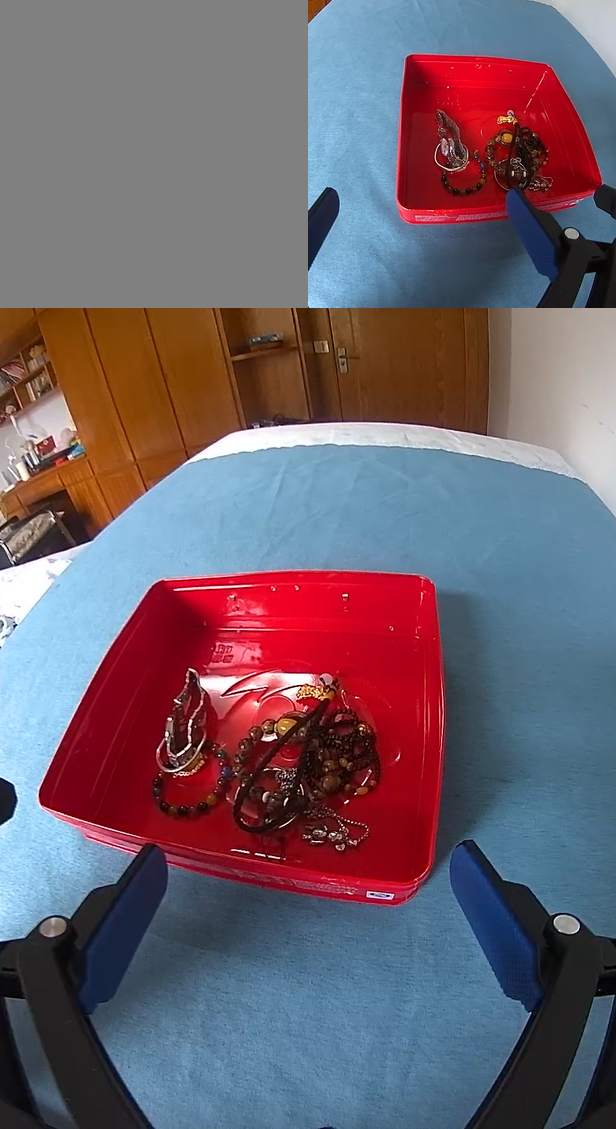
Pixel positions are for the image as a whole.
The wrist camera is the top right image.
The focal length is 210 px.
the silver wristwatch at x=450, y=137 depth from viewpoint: 0.280m.
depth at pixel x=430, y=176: 0.262m.
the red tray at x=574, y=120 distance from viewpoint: 0.271m.
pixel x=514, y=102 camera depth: 0.355m.
